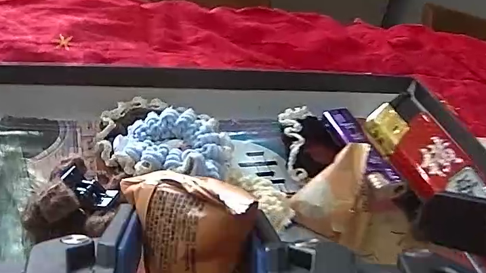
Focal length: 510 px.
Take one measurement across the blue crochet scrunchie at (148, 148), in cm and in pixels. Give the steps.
True size ~ 6.3 cm
Edges: (115, 138), (232, 145)
Size in pixels = sqrt((232 - 115)**2 + (145 - 138)**2) = 117 px
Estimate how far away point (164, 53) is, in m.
0.421
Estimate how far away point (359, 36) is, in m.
0.536
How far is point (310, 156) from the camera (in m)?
0.292
